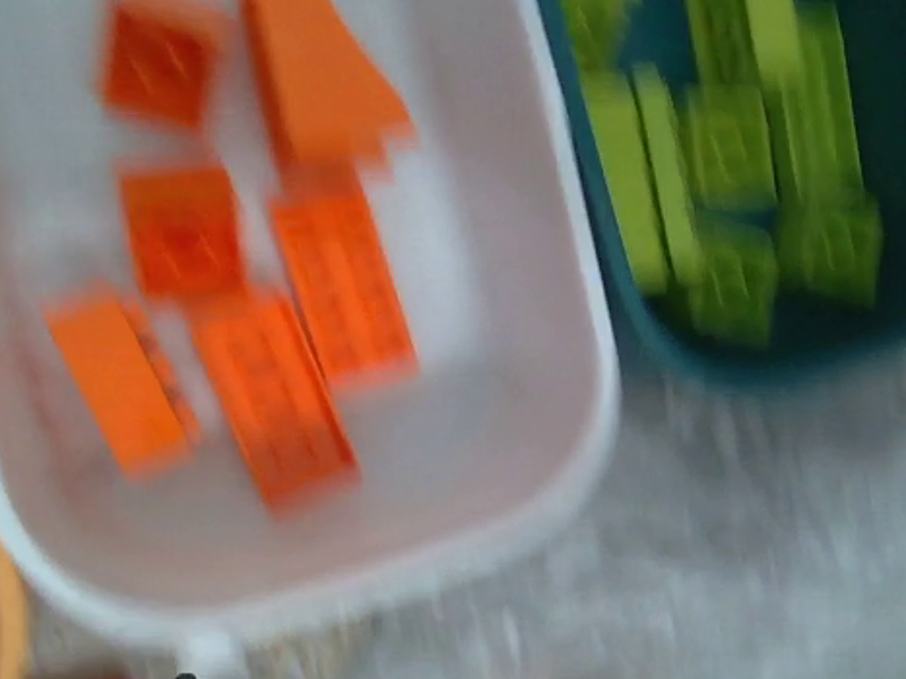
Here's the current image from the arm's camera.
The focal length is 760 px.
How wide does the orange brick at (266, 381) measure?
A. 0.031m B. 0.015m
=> A.
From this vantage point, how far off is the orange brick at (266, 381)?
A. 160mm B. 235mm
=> B.
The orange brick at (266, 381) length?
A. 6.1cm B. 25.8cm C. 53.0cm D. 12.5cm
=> A.
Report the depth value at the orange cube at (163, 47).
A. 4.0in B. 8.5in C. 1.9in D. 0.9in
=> B.
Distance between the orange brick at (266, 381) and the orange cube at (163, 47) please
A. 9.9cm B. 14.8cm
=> A.
